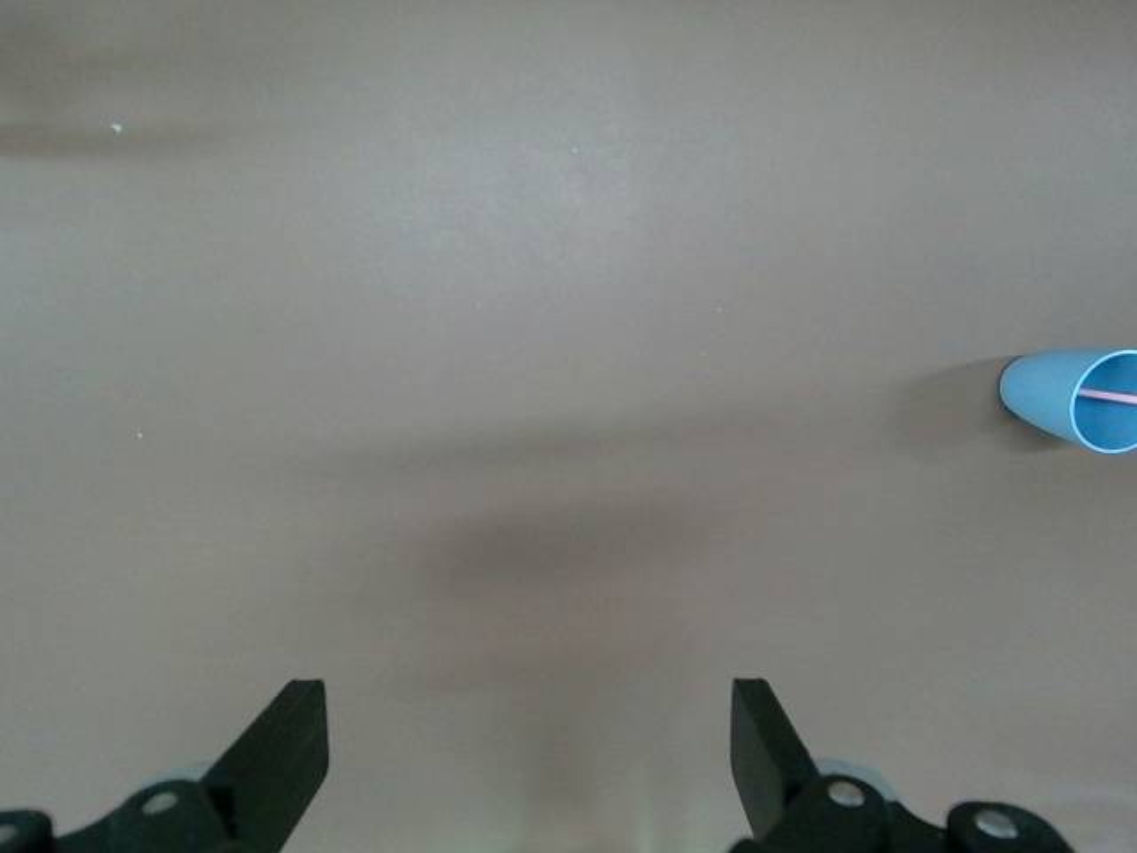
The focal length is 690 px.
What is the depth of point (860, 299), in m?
0.581
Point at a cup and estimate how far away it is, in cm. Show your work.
Position in the image: (1063, 395)
Edges: (1067, 350), (1067, 439)
Span in the image = 439 - 350 = 89 px
True span ~ 7.4 cm
Depth = focal length * true span / span in the image = 690 * 7.4 / 89 = 57.4 cm
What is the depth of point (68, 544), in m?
0.604
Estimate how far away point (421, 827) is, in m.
0.690
